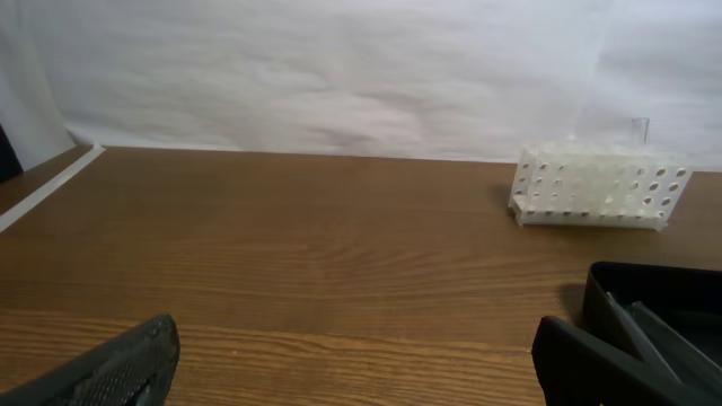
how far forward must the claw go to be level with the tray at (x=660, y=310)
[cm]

19 centimeters.

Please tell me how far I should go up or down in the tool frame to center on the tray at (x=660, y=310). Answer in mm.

Down by 161 millimeters.

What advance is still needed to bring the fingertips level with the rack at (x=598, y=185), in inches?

13 inches.

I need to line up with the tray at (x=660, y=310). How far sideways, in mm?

Right by 276 millimeters.

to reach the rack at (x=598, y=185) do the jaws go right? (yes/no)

Yes.

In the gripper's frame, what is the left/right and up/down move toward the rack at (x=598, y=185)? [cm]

Right by 28 centimeters, then down by 10 centimeters.

